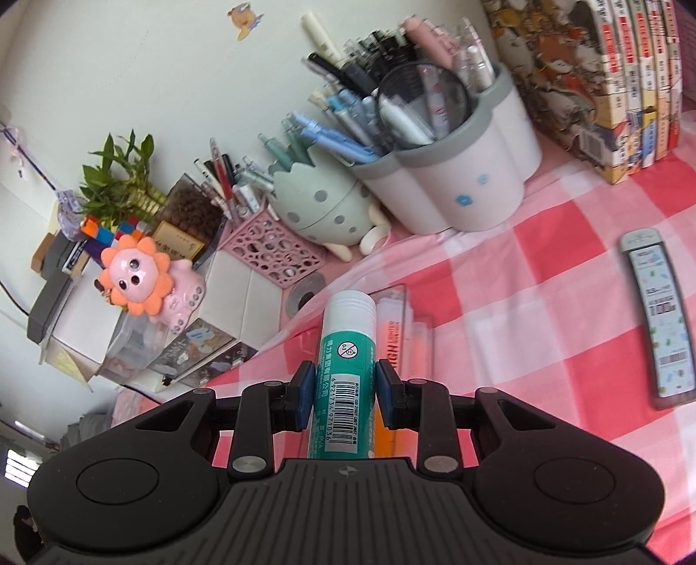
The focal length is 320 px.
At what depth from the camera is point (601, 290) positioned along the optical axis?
152mm

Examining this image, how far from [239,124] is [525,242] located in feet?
0.942

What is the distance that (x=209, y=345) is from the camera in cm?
30.3

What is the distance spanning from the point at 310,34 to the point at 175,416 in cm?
30.7

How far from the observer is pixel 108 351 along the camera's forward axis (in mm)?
280

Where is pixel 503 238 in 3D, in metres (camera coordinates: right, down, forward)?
(0.116, -0.041, 0.219)

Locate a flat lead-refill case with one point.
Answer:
[664, 317]

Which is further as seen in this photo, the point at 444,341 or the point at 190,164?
the point at 190,164

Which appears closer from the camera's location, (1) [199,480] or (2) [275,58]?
(1) [199,480]

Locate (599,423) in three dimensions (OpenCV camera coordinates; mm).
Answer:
(131, 67, 121)

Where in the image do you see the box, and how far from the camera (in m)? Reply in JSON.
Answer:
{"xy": [418, 326], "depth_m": 0.216}

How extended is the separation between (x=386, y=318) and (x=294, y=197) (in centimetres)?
13.5

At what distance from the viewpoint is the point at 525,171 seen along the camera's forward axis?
21.4cm

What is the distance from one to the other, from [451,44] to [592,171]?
0.466 ft

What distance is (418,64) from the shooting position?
0.528ft

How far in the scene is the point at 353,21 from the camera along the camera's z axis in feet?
0.706

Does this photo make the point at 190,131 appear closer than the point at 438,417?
No

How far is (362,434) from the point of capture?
108mm

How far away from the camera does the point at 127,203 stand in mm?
276
